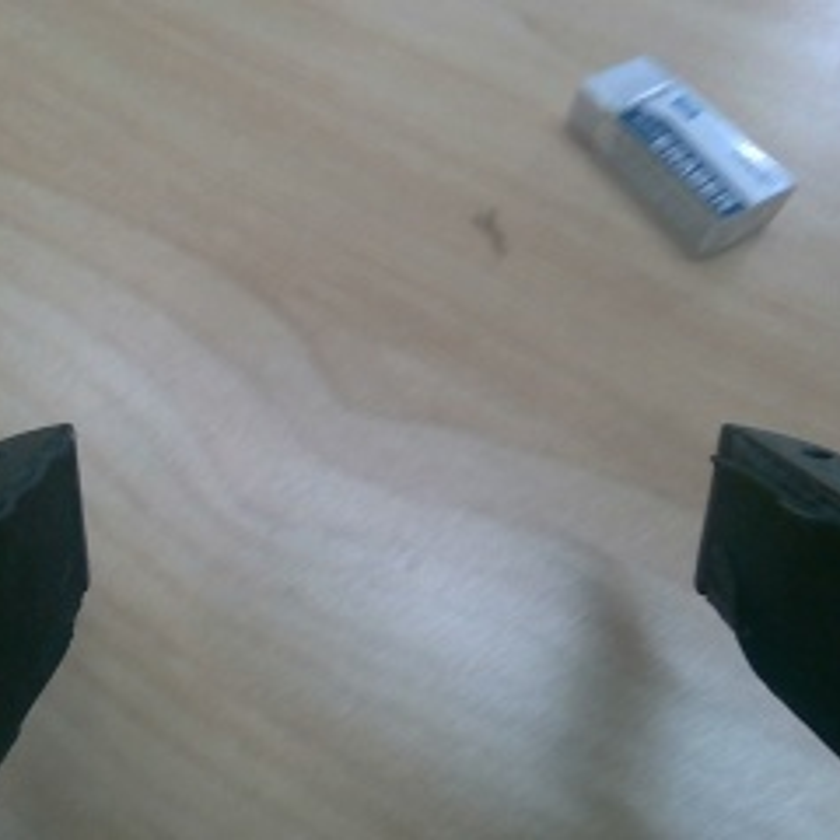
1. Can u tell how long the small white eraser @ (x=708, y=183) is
4.4 cm or so.
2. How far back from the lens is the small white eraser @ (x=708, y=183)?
Approximately 14.0 cm.
